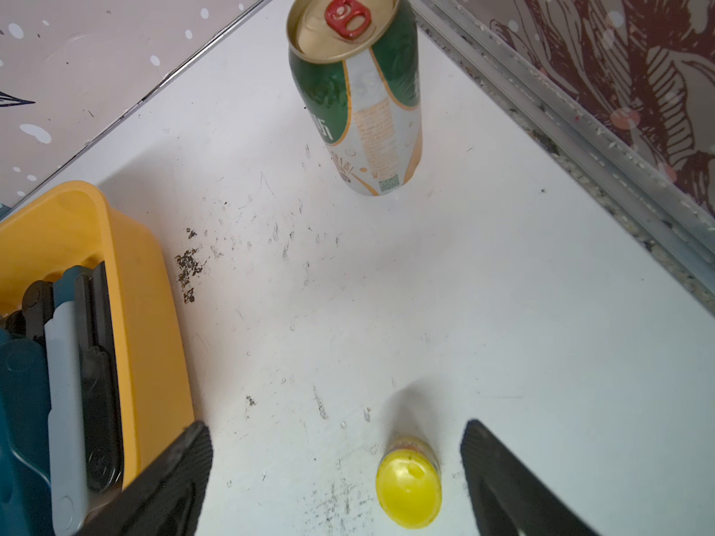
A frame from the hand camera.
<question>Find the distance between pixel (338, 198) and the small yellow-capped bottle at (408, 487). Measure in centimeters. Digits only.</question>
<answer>18.5</answer>
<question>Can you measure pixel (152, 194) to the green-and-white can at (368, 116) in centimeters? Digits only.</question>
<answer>25.7</answer>
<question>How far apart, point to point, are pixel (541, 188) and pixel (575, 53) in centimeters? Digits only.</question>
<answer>11.4</answer>
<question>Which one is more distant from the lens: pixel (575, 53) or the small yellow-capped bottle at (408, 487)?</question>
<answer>pixel (575, 53)</answer>
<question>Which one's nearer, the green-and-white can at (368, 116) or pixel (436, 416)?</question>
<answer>green-and-white can at (368, 116)</answer>
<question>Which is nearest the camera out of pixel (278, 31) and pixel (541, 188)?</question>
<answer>pixel (541, 188)</answer>
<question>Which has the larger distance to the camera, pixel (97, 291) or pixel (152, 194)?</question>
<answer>pixel (152, 194)</answer>
